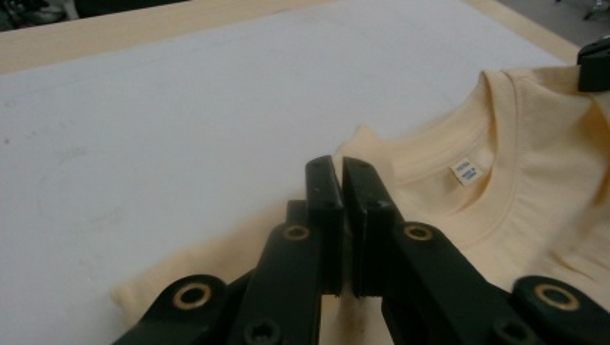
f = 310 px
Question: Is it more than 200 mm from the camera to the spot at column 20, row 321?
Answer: Nope.

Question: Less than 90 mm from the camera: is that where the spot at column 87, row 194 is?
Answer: Nope.

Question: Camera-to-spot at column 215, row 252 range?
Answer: 156 mm.

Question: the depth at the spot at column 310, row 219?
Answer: 82 mm.

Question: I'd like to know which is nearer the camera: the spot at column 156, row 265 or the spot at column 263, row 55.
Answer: The spot at column 156, row 265.

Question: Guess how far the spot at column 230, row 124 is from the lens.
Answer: 220 mm.

